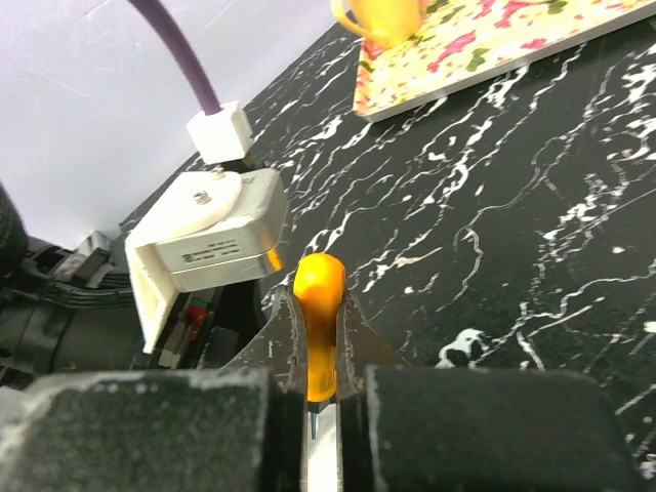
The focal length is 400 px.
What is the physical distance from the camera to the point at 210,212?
0.125 m

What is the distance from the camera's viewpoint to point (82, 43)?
20.95 inches

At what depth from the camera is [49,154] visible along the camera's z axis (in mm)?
566

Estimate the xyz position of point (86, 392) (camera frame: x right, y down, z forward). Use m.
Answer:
(-0.022, 0.013, 0.036)

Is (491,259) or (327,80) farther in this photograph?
(327,80)

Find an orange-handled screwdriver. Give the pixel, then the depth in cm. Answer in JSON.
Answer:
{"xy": [320, 301], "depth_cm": 12.3}

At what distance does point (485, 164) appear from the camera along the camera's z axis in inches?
12.39

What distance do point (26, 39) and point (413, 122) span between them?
0.500 metres

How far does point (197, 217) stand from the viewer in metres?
0.125

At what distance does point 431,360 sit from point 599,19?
328mm

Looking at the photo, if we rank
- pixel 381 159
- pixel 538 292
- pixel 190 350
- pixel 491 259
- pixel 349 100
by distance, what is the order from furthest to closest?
pixel 349 100 → pixel 381 159 → pixel 491 259 → pixel 538 292 → pixel 190 350

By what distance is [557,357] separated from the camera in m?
0.211

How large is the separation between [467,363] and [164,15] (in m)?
0.221

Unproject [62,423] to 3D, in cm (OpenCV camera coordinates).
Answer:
(-2.3, 1.5, 3.4)

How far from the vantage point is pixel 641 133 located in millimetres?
262

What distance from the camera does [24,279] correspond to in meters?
0.161

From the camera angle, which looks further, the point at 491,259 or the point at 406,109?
the point at 406,109

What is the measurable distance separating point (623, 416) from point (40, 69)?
2.277ft
